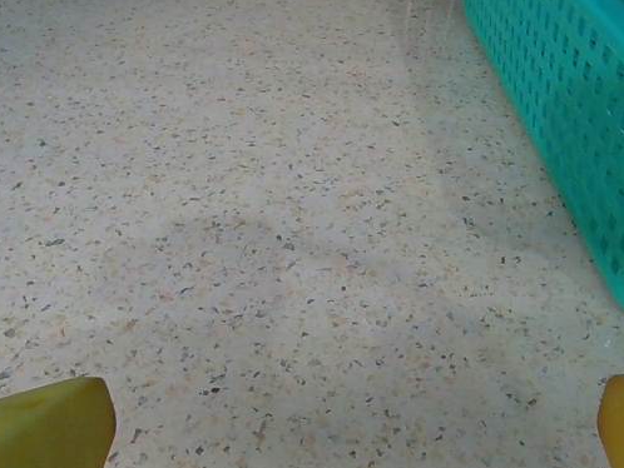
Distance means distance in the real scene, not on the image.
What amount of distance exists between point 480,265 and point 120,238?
15.8cm

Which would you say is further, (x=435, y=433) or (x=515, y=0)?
(x=515, y=0)

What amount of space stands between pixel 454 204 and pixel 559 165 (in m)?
0.052

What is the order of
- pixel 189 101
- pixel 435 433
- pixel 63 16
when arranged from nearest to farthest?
1. pixel 435 433
2. pixel 189 101
3. pixel 63 16

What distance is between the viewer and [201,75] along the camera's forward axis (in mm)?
309

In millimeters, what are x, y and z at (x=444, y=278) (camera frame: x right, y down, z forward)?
(56, 19, 205)

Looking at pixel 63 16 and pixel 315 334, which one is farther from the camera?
pixel 63 16

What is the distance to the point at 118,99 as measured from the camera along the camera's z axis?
292mm

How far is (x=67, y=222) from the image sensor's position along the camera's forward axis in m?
0.228

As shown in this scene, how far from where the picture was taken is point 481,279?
20.4 centimetres

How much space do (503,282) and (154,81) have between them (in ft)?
0.765

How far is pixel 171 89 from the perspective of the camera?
29.9 cm

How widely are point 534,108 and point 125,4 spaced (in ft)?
1.011

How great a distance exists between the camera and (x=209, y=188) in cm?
24.2

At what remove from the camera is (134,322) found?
0.193 m

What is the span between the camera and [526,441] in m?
0.160

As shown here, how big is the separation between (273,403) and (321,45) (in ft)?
0.824

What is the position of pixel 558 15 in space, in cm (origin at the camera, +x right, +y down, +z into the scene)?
(10.0, -8.9, 18.9)

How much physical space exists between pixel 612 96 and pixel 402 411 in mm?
132

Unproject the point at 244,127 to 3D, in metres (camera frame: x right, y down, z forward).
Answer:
(-0.037, -0.060, 0.275)

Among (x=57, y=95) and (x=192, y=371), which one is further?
(x=57, y=95)

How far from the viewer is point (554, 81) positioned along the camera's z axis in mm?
208

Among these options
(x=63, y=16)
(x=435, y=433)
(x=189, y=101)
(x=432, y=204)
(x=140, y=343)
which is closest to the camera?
(x=435, y=433)
